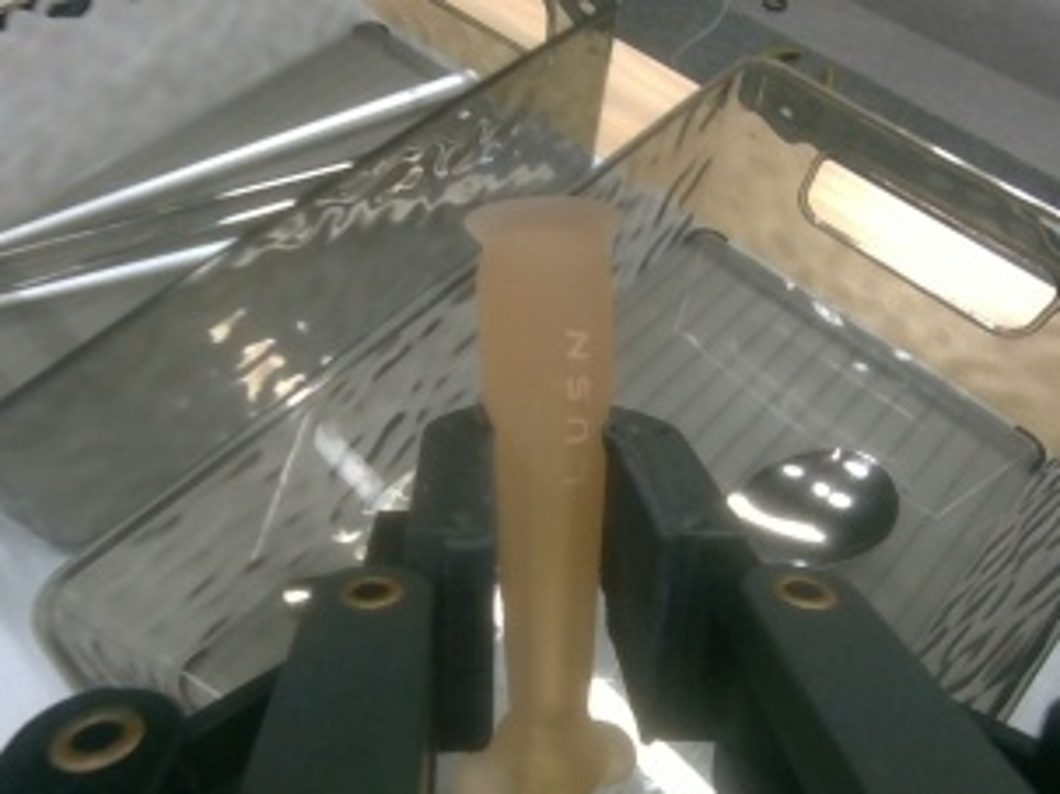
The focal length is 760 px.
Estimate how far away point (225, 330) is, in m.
0.22
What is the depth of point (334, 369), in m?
0.18
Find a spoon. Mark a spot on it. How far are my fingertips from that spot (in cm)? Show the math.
Where the fingertips would meet: at (538, 478), depth ≈ 11.2 cm
Spoon: at (816, 505), depth ≈ 22.0 cm
Forward = object depth - fingertip depth = 22.0 - 11.2 = 10.8 cm
Right of the fingertips ≈ 9.0 cm
Down from the fingertips ≈ 1.6 cm
Straight-line distance = sqrt(forward^2 + right^2 + down^2) = sqrt(10.8^2 + 9.0^2 + 1.6^2) = 14.1 cm
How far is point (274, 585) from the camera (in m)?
0.23
